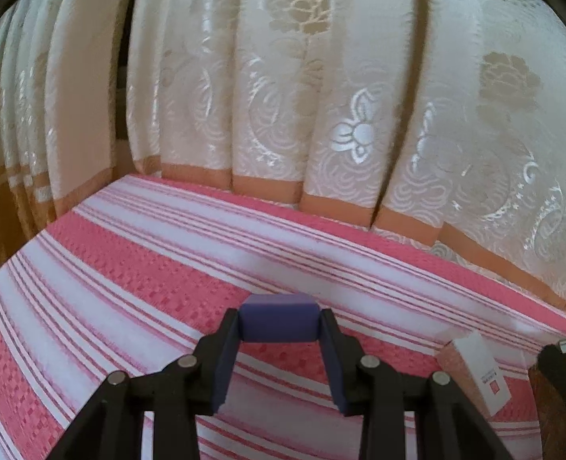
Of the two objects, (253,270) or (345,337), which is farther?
(253,270)

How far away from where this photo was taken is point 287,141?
27.2cm

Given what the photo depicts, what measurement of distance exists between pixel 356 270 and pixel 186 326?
0.539ft

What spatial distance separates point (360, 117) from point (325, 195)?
10.2 centimetres

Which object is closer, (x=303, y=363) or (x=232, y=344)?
(x=232, y=344)

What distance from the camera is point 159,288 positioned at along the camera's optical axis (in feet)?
0.571

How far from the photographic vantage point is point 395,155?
0.783 feet

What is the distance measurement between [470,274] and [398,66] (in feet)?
0.910

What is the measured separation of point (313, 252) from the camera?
0.802 ft

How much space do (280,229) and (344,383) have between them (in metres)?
0.213

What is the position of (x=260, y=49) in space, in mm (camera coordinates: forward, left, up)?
(213, 23, 199)

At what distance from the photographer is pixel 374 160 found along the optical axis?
245 millimetres

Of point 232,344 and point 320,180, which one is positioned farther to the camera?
point 320,180

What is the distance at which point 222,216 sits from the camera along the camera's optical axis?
274 millimetres

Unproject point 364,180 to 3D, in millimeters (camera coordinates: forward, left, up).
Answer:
(262, -92, 57)

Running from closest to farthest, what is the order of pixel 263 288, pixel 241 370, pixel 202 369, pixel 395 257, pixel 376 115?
pixel 202 369
pixel 241 370
pixel 263 288
pixel 376 115
pixel 395 257

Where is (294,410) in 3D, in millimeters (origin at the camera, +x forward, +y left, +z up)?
(114, -7, -105)

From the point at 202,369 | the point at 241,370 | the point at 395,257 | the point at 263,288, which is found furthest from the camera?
the point at 395,257

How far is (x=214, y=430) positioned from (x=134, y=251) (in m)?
0.176

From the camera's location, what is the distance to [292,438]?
98 millimetres

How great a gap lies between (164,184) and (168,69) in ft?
0.548

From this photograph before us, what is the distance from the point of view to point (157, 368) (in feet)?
0.393

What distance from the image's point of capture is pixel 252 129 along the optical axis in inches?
10.67
